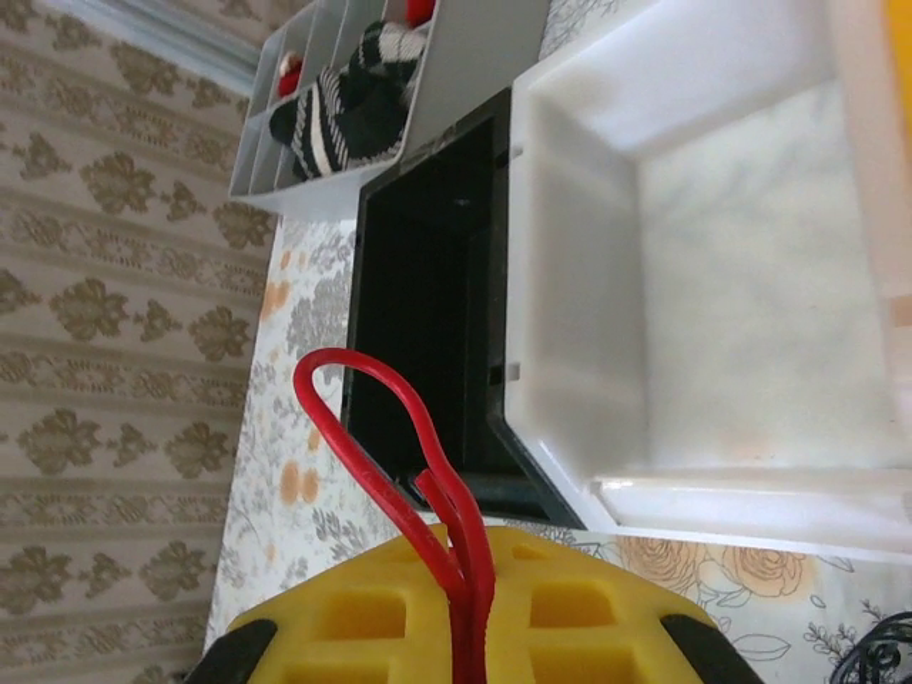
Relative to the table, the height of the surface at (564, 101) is 6.4 cm.
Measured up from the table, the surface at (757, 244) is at 0.0 cm.
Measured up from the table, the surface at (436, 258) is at 2.8 cm.
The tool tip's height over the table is 15.6 cm.
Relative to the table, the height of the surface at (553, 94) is 7.1 cm.
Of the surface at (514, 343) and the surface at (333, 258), the surface at (514, 343) is higher.
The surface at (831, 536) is 3.6 cm above the table.
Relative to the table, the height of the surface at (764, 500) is 4.3 cm.
